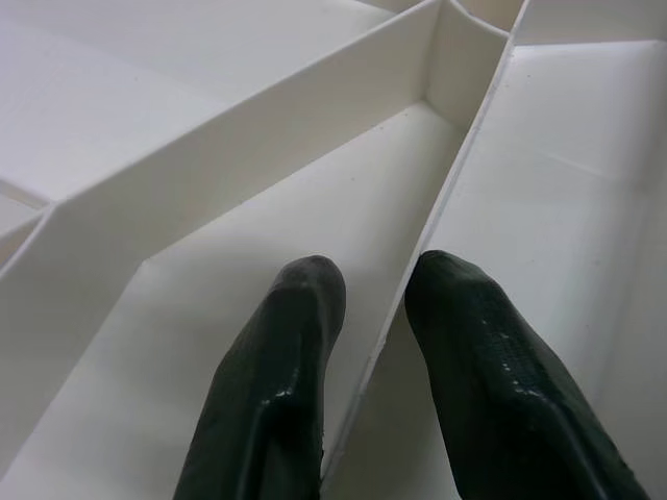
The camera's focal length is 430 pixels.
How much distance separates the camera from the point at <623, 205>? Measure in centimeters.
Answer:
Estimated at 12.1 cm.
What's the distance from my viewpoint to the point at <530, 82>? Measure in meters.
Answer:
The point at <530, 82> sits about 0.145 m away.
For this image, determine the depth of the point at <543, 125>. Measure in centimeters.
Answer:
That's 13.7 cm.
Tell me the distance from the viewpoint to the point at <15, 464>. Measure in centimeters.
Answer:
Its depth is about 10.2 cm.
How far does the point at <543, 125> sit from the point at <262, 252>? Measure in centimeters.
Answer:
They're about 9.8 cm apart.
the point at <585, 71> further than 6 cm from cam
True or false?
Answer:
true
